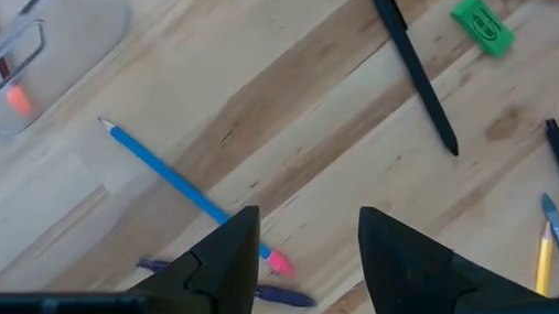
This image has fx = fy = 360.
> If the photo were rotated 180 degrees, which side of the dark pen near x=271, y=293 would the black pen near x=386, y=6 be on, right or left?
left
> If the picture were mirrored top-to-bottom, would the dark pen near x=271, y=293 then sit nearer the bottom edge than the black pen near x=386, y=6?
no
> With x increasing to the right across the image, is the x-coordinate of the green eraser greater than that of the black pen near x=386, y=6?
yes
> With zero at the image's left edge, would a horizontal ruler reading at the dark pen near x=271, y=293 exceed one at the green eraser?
no
